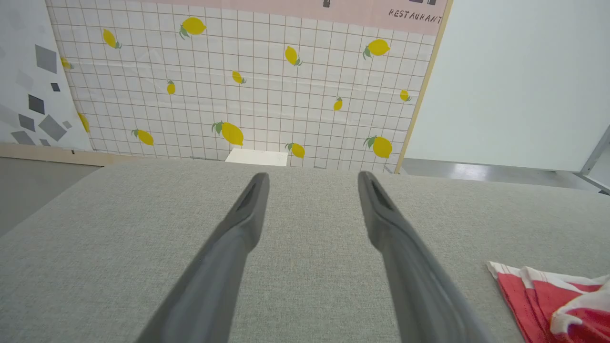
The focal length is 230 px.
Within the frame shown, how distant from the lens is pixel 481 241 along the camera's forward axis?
0.282m

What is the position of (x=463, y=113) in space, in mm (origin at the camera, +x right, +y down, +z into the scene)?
(739, -225, 1053)

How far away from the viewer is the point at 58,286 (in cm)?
19.3

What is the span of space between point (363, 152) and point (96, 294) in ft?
2.864

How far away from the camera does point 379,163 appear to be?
96.5 centimetres

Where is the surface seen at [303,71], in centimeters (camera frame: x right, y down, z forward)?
(0.1, -31.1, 79.1)

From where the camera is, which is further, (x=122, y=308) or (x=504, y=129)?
(x=504, y=129)

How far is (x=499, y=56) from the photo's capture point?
3.075 ft

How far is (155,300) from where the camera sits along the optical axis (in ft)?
0.623

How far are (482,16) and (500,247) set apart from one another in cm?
100.5

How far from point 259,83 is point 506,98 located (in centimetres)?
109.4

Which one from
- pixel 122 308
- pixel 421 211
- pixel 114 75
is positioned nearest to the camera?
pixel 122 308

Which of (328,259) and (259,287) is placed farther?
(328,259)

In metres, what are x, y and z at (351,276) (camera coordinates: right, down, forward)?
(0.047, 0.110, 0.224)

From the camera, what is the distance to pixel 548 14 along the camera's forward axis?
33.74 inches

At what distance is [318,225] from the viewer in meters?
0.282

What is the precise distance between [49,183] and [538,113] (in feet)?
6.981

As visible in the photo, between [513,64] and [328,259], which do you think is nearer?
[328,259]

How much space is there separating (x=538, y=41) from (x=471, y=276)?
47.75 inches

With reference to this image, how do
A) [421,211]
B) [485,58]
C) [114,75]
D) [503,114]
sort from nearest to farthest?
[421,211] < [114,75] < [485,58] < [503,114]

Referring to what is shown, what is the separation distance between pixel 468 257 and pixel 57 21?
120.4cm

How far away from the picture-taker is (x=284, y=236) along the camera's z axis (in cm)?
26.2

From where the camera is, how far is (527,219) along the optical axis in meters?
0.333
